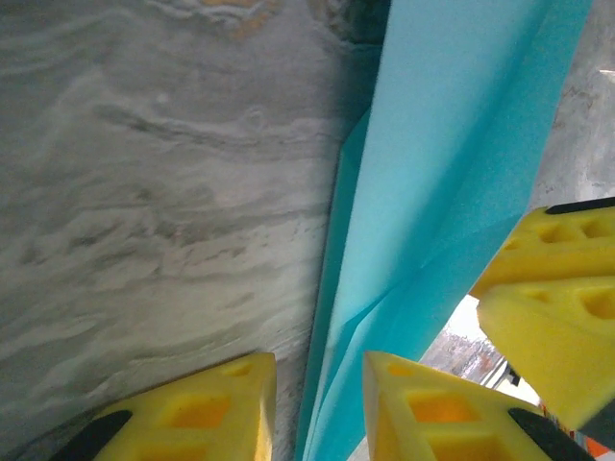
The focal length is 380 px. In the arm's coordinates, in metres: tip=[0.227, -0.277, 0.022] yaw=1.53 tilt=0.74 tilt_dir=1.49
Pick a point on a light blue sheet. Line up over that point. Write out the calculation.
Light blue sheet: pixel (434, 196)
Where the gripper would land: (288, 347)
Gap right in the picture ≈ 0.053 m
Gap up in the picture ≈ 0.031 m
Picture right, in the arm's axes = (cos(yaw), sin(yaw)) = (cos(1.53), sin(1.53)) = (0.041, 0.999)
Picture up, in the arm's axes = (-sin(yaw), cos(yaw)) = (-0.999, 0.041)
Move = gap right × picture right + gap up × picture up = 0.053 × (0.041, 0.999) + 0.031 × (-0.999, 0.041) = (-0.029, 0.054) m
Target = tip + move = (0.227, -0.277) + (-0.029, 0.054) = (0.198, -0.223) m
Distance to move = √((-0.029)² + 0.054²) = 0.061 m
Lined up before the move (within 0.02 m)? 0.061 ≥ 0.02, so no
